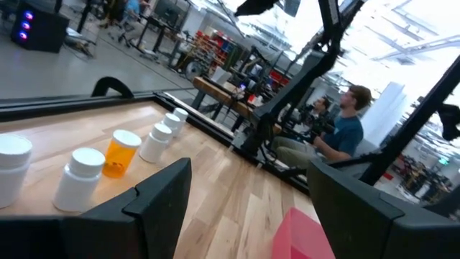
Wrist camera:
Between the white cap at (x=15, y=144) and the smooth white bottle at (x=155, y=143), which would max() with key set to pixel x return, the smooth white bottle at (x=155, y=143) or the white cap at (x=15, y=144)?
the smooth white bottle
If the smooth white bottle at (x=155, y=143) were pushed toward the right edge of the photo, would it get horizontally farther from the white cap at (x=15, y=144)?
yes
